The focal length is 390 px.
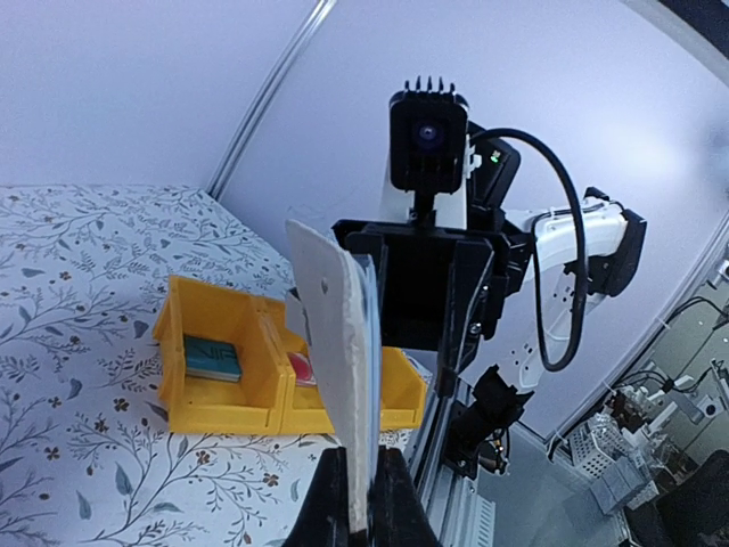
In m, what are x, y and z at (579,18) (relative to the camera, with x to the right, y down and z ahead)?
(0.467, -0.533, 0.623)

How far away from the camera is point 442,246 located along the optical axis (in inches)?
7.73

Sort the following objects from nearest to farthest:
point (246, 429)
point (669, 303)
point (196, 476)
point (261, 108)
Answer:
point (196, 476) < point (246, 429) < point (669, 303) < point (261, 108)

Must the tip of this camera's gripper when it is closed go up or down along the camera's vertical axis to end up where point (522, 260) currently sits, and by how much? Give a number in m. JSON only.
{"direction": "up", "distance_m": 0.059}

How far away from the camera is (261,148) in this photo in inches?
35.49

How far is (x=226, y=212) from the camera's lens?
86.6 centimetres

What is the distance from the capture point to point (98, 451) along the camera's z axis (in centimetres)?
25.8

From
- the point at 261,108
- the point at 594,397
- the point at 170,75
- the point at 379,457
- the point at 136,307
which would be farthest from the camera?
the point at 261,108

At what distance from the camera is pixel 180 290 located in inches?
16.34

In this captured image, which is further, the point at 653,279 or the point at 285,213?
the point at 285,213

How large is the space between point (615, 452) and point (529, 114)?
85.2 cm

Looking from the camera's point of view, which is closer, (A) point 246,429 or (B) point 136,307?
(A) point 246,429

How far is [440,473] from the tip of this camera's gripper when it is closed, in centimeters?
49.3

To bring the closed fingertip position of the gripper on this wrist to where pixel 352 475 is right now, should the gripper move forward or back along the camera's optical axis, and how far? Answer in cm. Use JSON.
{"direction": "back", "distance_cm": 2.2}

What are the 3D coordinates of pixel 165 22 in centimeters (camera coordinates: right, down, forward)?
(-33.1, -41.7, 51.1)

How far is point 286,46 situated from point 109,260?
647 millimetres

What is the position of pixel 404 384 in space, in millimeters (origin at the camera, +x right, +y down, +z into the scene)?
(66, 176, 567)

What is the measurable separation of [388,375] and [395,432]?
0.303ft

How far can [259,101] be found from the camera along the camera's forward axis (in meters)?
0.861

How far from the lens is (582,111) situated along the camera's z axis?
2.164ft

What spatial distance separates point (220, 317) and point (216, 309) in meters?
0.012

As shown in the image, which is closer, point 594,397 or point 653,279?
point 653,279

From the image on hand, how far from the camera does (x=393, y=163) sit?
17.9cm

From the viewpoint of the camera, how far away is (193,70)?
641mm

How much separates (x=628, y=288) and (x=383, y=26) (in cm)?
78.3

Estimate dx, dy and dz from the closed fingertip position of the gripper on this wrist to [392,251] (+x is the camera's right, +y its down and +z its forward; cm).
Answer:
(1.6, -6.1, 10.8)

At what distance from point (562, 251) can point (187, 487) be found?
1.402ft
